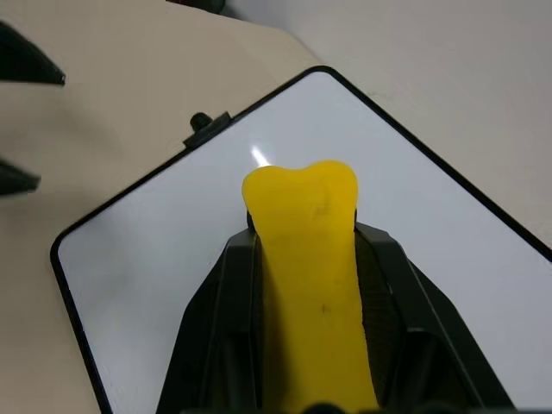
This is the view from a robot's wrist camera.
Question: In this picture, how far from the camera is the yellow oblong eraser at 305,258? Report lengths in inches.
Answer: Looks like 3.5 inches.

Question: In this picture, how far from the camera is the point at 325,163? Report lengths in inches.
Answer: Looks like 4.1 inches.

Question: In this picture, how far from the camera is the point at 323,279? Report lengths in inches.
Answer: Looks like 3.4 inches.

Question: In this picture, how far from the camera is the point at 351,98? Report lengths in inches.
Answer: Looks like 7.7 inches.

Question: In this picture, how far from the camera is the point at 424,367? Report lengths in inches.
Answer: Looks like 2.5 inches.

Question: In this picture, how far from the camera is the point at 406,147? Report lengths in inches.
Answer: Looks like 6.9 inches.

